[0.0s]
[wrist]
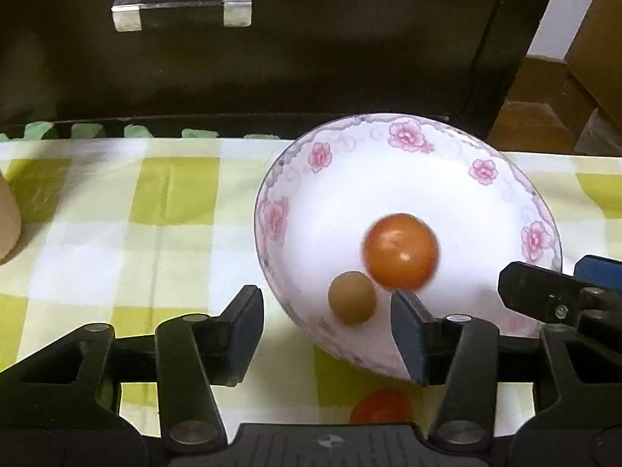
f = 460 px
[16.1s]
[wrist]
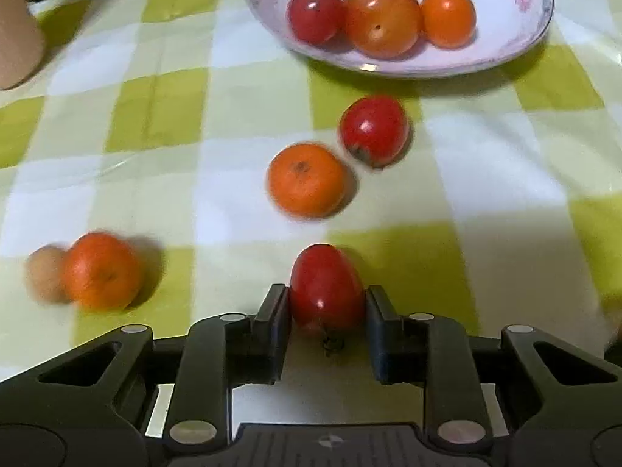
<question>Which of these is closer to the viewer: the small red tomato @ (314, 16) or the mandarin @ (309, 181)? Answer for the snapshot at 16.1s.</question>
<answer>the mandarin</answer>
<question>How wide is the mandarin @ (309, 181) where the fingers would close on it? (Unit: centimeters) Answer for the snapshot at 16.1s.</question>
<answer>approximately 3.5cm</answer>
